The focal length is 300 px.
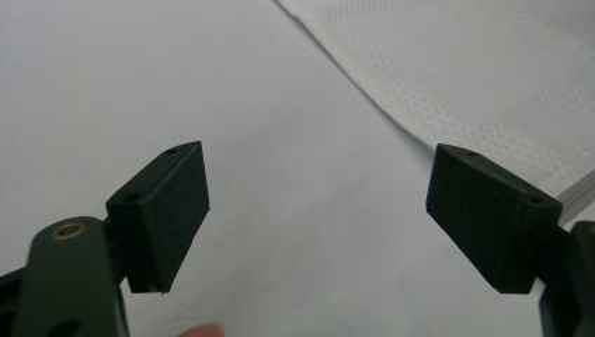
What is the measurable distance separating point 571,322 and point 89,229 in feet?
0.34

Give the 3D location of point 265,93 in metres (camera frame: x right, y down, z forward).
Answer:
(-0.021, -0.053, 0.215)

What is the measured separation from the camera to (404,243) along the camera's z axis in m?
0.16

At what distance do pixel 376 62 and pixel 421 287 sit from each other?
0.568ft

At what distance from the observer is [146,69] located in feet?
0.72

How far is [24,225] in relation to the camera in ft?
0.49

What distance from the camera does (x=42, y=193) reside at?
0.16 meters

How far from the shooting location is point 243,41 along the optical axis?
247 millimetres

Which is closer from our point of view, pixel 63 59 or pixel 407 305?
pixel 407 305

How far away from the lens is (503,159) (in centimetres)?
19.8

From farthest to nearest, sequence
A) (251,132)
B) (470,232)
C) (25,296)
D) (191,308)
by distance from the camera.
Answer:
(251,132) → (191,308) → (470,232) → (25,296)

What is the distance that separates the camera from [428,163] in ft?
0.63

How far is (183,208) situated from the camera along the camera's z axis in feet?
0.28

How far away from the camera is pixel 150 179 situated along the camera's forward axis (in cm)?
7.7

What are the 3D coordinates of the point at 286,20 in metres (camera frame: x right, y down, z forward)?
(-0.008, -0.132, 0.270)

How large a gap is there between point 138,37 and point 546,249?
278 mm

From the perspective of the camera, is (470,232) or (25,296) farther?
(470,232)

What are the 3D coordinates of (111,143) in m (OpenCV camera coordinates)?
(-0.110, -0.014, 0.180)

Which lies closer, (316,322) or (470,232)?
(470,232)

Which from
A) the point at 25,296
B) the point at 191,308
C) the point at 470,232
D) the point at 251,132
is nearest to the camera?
the point at 25,296

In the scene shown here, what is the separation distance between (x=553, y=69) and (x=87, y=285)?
34.9cm

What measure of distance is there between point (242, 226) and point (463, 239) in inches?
4.10

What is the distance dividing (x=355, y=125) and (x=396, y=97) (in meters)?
0.04
